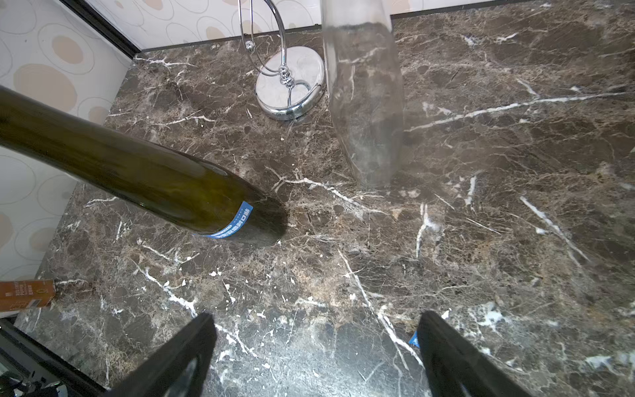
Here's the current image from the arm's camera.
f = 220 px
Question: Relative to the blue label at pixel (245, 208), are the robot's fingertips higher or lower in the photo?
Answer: lower

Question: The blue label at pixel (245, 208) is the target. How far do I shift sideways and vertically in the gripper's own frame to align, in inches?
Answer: 3.3 inches to the left, 1.6 inches down

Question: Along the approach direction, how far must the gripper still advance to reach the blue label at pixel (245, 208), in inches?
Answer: about 6.5 inches

